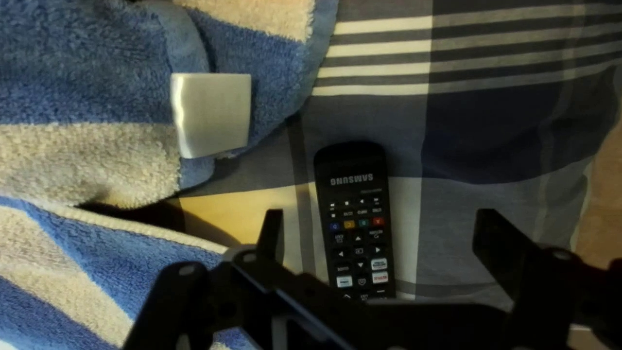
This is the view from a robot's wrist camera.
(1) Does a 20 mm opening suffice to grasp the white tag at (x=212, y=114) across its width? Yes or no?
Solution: no
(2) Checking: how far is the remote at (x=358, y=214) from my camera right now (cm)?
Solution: 21 cm
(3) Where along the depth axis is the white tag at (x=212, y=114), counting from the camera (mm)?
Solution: 156 mm
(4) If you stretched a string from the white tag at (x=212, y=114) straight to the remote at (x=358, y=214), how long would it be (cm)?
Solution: 10 cm
